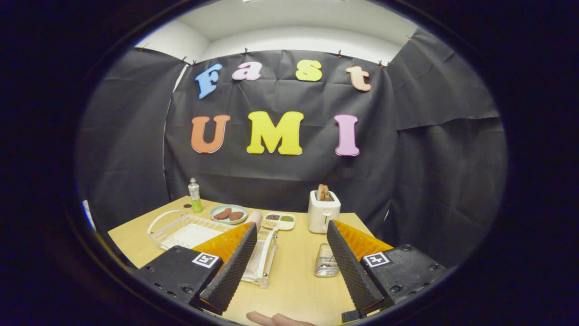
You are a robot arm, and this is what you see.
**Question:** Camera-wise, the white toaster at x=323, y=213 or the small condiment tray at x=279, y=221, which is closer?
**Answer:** The white toaster, I think.

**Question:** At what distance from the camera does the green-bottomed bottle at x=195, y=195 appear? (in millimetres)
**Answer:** Roughly 635 millimetres.

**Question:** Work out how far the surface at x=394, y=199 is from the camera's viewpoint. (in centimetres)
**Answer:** Its depth is about 84.7 centimetres.

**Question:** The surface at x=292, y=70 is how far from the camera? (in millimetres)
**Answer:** Approximately 852 millimetres.

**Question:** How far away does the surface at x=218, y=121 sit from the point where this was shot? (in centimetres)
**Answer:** About 87.7 centimetres from the camera.

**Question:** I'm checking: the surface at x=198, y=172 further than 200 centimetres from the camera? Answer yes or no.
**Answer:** no

